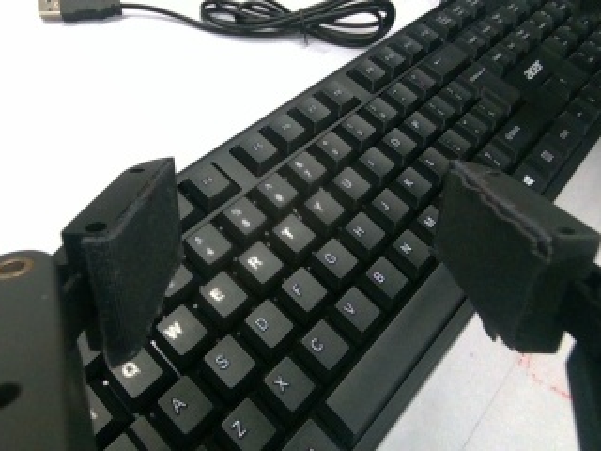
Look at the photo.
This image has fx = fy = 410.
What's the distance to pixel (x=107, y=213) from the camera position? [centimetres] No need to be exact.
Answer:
Roughly 8 centimetres
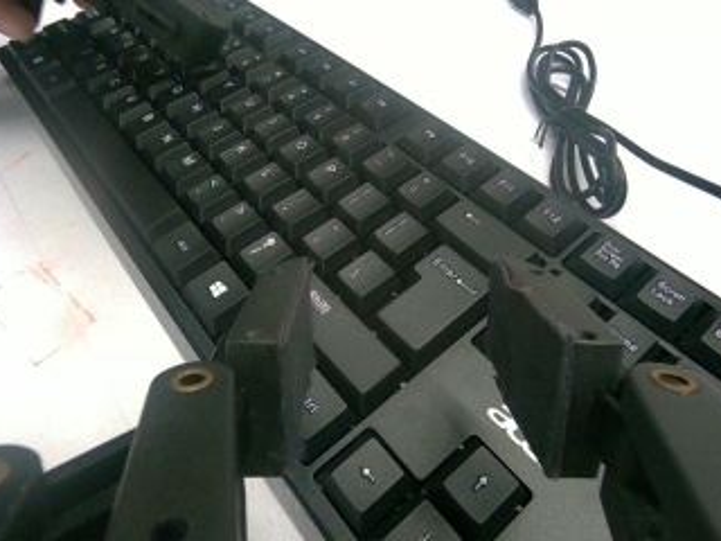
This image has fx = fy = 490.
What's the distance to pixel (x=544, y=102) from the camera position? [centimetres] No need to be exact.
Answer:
Roughly 22 centimetres
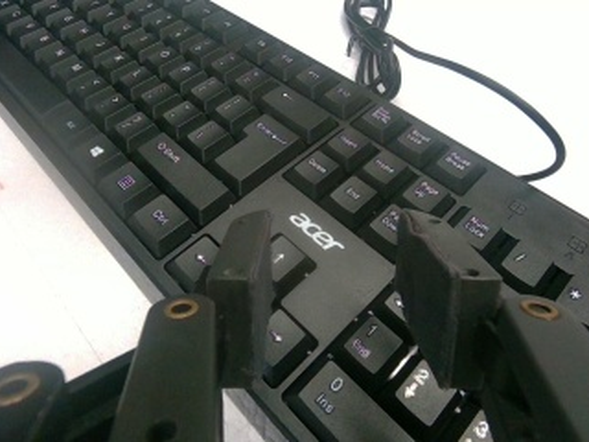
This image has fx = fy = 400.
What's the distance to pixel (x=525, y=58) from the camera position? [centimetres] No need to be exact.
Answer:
Roughly 24 centimetres
